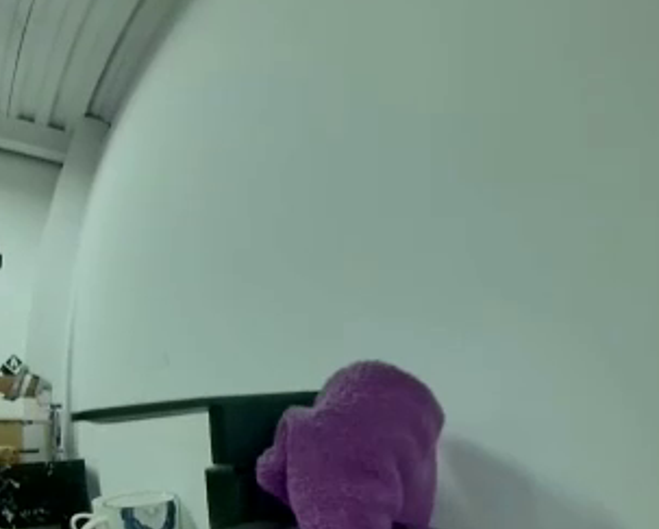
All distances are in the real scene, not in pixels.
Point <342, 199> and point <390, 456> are 15.5 cm apart.
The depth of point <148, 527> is 22.0 cm.
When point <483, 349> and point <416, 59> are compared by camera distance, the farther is point <416, 59>.
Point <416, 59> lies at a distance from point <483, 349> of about 17.9 cm.
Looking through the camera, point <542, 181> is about 12.4 cm away.
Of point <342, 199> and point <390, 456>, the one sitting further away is point <342, 199>.
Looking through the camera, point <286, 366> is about 20.1 cm away.
